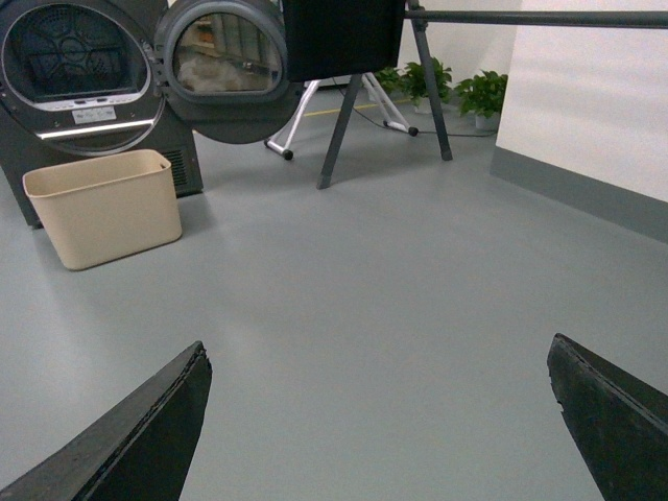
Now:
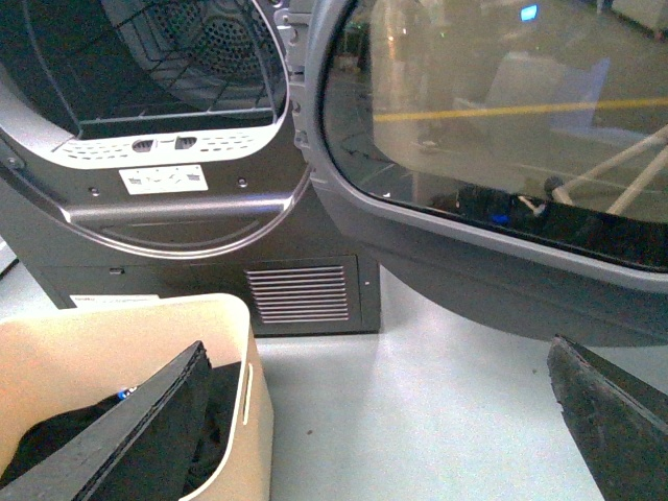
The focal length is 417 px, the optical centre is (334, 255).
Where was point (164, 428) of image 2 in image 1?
on the gripper
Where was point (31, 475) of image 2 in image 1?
on the gripper
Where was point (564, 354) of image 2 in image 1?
on the gripper
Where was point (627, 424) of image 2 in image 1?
on the gripper
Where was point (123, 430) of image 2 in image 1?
on the gripper
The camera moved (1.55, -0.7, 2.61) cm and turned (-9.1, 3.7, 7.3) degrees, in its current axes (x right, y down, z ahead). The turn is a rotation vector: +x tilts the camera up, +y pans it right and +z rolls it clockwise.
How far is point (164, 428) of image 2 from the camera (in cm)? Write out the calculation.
In image 1: it moves with the camera, so can't triangulate
Estimated depth ≈ 7.8 cm
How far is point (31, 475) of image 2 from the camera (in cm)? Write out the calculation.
In image 1: it moves with the camera, so can't triangulate
Estimated depth ≈ 6.2 cm
